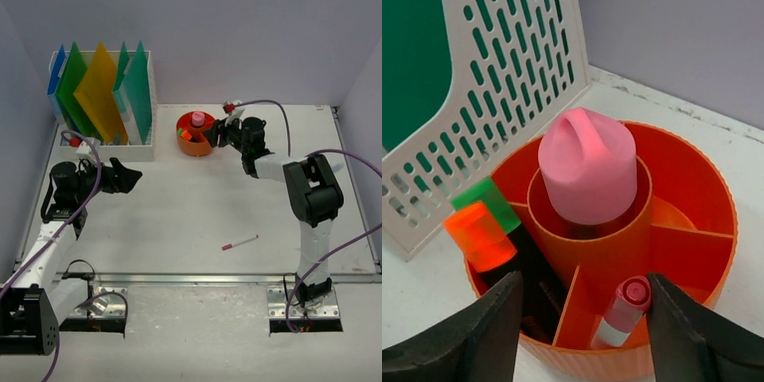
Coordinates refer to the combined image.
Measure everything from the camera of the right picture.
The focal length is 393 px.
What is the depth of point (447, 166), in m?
0.360
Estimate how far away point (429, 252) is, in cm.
32.8
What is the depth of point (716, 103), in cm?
36.5
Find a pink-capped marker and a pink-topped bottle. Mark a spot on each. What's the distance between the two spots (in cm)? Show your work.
Pink-capped marker: pixel (623, 308), depth ~ 13.5 cm
Pink-topped bottle: pixel (591, 176), depth ~ 15.5 cm
Difference across the image ~ 4.9 cm
Depth difference = 15.5 - 13.5 = 2.0 cm
Distance = sqrt(difference across the image**2 + depth difference**2) = sqrt(4.9**2 + 2.0**2) = 5.3 cm
